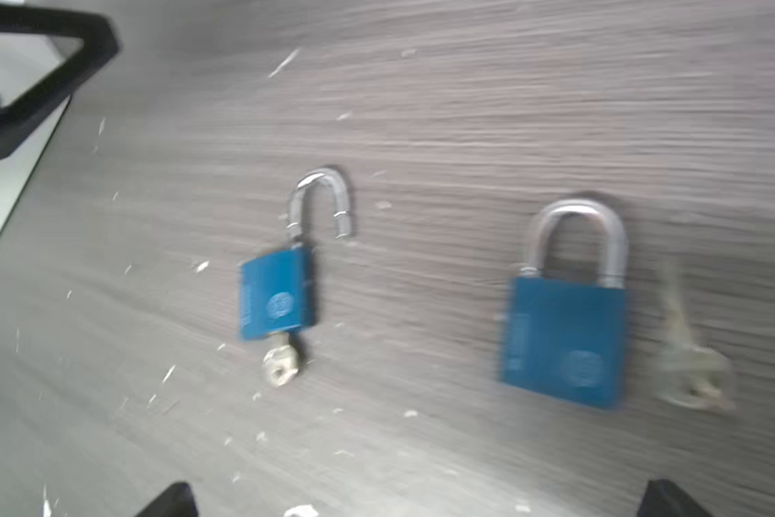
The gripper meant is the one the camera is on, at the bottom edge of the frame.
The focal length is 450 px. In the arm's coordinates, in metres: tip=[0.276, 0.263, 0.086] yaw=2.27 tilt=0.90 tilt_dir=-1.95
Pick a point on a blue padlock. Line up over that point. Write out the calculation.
Blue padlock: pixel (277, 305)
Where the gripper would land: (526, 459)
Offset right in the picture ≈ -0.103 m
Offset up in the picture ≈ 0.056 m
Picture right, in the arm's axes = (cos(yaw), sin(yaw)) = (cos(2.27), sin(2.27)) = (-0.644, 0.765)
Picture up, in the arm's axes = (-sin(yaw), cos(yaw)) = (-0.765, -0.644)
Move = offset right × picture right + offset up × picture up = -0.103 × (-0.644, 0.765) + 0.056 × (-0.765, -0.644) = (0.023, -0.115) m
Target = tip + move = (0.276, 0.263) + (0.023, -0.115) = (0.299, 0.148) m
Length of the move = √(0.023² + (-0.115)²) = 0.117 m
Already lined up (within 0.02 m)? 0.117 ≥ 0.02, so no
